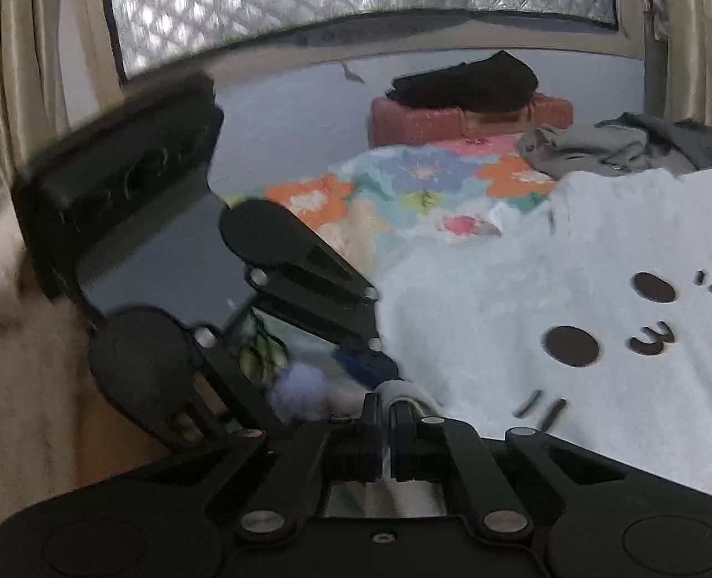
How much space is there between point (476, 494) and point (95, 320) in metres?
0.16

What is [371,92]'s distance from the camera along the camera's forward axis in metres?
0.99

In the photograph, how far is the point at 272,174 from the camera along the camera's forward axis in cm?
106.5

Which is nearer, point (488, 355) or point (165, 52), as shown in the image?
point (488, 355)

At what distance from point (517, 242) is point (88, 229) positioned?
388mm

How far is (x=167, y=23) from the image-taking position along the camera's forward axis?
2.519 ft

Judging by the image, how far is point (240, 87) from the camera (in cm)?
91.7

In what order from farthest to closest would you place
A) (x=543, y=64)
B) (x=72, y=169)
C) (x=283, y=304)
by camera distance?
(x=543, y=64)
(x=283, y=304)
(x=72, y=169)

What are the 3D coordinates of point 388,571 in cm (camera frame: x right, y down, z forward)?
(0.4, 3.7, 4.4)

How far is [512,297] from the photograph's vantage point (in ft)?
1.12

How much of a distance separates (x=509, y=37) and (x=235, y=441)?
48.16 inches

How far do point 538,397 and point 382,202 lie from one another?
36.7cm

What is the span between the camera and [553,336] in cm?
29.3

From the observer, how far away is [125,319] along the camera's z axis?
0.481 ft

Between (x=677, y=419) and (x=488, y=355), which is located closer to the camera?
(x=677, y=419)

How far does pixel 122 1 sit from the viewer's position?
2.291 ft

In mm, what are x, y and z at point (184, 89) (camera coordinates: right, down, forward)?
(-72, -83, 145)

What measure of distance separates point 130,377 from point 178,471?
7.9 cm

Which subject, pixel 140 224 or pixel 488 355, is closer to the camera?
pixel 140 224

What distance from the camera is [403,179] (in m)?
0.61

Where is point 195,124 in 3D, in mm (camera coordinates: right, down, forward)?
(-66, -67, 149)

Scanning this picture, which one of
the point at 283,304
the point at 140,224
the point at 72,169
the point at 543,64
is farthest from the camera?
the point at 543,64

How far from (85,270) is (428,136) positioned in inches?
28.70
